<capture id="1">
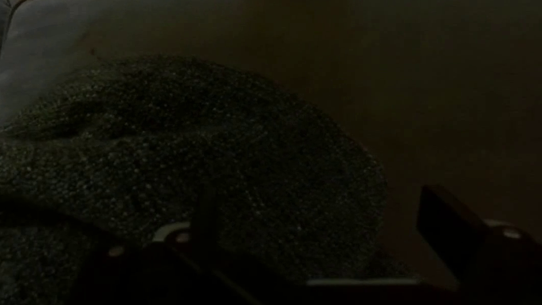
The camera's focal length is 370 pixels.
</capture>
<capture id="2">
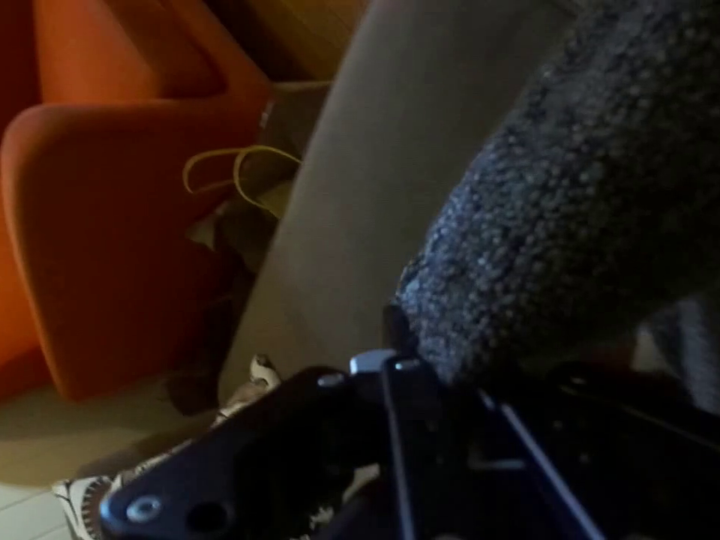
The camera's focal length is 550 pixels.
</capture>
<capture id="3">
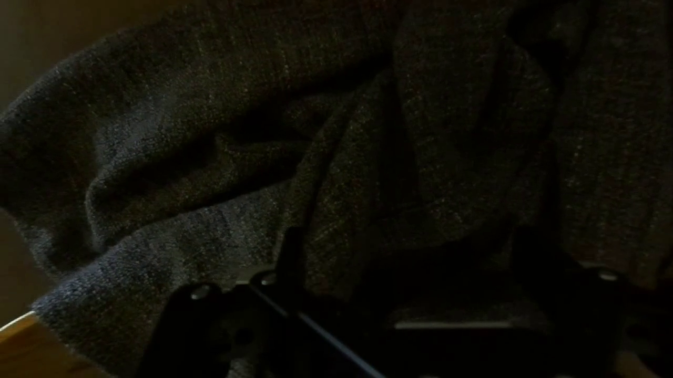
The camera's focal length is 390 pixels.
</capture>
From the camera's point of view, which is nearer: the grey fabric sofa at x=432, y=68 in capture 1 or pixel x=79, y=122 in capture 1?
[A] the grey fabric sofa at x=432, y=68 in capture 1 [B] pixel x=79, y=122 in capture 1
B
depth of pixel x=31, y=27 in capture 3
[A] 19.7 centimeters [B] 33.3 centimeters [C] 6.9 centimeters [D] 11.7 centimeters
B
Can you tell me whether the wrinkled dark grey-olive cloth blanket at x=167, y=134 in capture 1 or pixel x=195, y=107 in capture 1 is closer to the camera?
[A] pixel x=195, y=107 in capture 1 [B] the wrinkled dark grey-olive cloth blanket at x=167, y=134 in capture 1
B
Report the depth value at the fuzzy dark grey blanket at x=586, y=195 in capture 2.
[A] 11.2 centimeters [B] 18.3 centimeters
A
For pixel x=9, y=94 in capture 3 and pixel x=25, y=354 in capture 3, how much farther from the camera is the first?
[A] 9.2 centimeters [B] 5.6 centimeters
B
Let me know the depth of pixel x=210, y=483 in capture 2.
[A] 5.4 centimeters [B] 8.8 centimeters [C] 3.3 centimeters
B
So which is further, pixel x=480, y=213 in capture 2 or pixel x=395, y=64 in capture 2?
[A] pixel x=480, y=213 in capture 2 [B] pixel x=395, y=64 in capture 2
B
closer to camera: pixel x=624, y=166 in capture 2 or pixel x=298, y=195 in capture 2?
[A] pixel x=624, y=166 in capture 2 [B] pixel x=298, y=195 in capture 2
A
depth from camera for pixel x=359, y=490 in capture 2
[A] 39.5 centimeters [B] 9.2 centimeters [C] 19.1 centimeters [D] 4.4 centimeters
B
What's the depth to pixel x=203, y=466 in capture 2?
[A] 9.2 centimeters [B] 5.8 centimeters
A
